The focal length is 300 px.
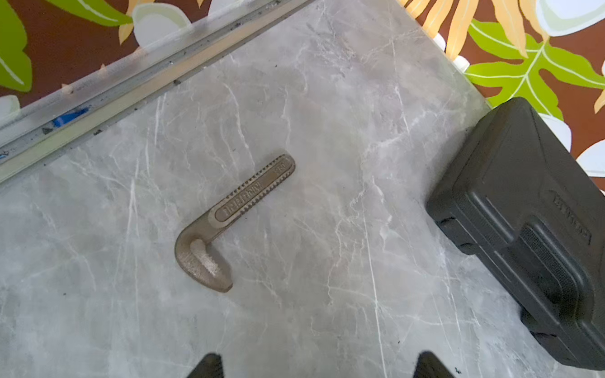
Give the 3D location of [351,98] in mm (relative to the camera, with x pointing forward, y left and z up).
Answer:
(340, -56, 93)

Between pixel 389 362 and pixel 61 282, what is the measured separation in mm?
247

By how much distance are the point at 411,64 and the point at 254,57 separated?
21.4 cm

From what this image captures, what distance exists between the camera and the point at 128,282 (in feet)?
0.683

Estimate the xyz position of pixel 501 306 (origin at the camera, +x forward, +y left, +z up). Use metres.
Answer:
(0.320, -0.219, -0.122)

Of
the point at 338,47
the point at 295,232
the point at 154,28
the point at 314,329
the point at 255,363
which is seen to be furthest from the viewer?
the point at 338,47

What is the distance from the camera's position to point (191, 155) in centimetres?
25.3

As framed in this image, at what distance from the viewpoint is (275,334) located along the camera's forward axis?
0.229 m

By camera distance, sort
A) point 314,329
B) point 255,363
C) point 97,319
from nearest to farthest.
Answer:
point 97,319
point 255,363
point 314,329

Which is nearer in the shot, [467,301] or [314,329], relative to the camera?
[314,329]

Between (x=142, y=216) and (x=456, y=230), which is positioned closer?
(x=142, y=216)

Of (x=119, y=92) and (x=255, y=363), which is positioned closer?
(x=255, y=363)

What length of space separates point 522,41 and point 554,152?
163 mm

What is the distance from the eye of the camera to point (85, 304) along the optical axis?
0.197 m

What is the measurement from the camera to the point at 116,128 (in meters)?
0.240

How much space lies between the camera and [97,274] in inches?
8.03

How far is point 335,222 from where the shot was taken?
27.9cm

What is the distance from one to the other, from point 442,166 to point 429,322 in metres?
0.171

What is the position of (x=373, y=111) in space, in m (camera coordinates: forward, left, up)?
(0.346, -0.082, 0.083)

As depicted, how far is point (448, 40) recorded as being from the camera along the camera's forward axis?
18.19 inches

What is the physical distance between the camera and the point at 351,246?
0.910 ft

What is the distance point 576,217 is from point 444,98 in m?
0.199

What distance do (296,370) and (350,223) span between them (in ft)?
0.409
